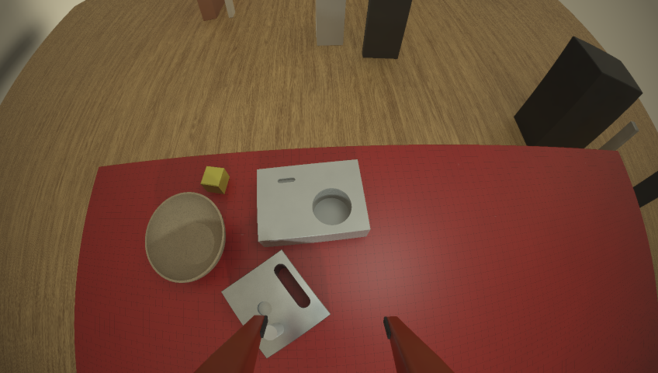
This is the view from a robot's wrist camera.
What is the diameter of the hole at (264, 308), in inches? About 0.6 inches
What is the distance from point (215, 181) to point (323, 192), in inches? About 4.9 inches
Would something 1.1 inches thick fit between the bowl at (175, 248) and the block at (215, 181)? No
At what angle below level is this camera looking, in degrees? About 65°
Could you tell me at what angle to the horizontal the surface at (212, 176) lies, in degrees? About 0°
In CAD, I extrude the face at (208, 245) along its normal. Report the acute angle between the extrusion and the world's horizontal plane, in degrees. About 90°
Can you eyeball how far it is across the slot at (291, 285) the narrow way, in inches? About 0.5 inches
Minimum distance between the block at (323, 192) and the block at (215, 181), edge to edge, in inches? About 1.7 inches
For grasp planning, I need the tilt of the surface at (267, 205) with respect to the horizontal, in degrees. About 0°
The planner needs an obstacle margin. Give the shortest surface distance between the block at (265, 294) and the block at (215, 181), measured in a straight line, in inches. About 4.1 inches
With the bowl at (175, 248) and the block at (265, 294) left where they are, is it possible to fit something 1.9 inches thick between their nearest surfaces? No
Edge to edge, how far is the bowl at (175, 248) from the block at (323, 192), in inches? About 1.3 inches
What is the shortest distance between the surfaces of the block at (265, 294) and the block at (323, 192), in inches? About 0.4 inches
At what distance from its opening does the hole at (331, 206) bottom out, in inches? About 1.1 inches
